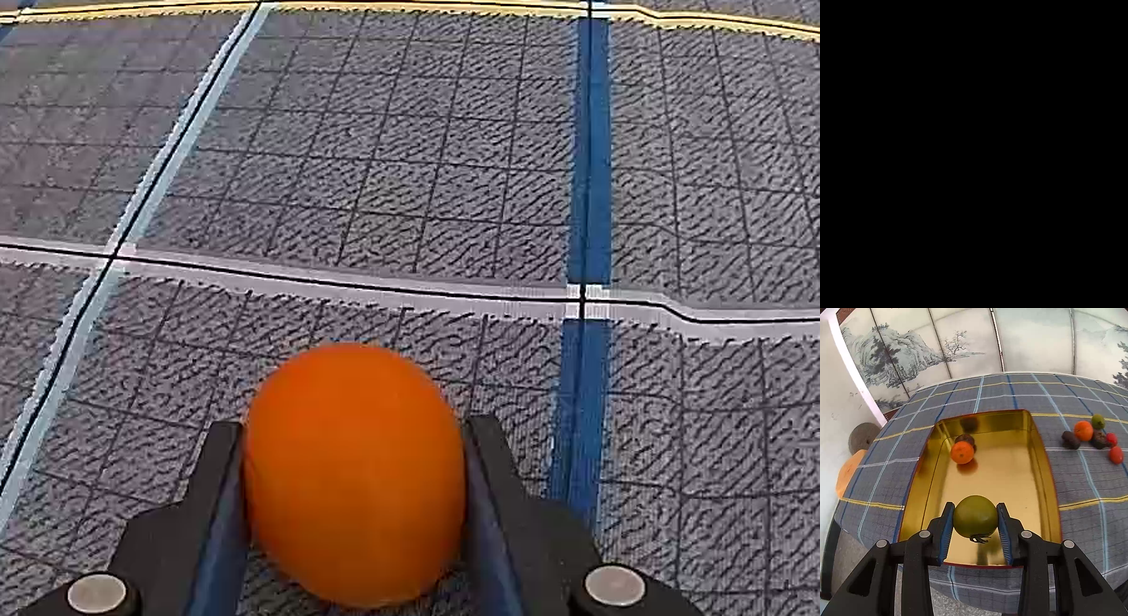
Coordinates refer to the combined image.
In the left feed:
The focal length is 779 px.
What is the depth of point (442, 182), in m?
0.175
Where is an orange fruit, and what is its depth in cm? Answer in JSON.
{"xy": [355, 475], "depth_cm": 9.9}
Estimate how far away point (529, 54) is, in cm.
20.4
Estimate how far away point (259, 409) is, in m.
0.110
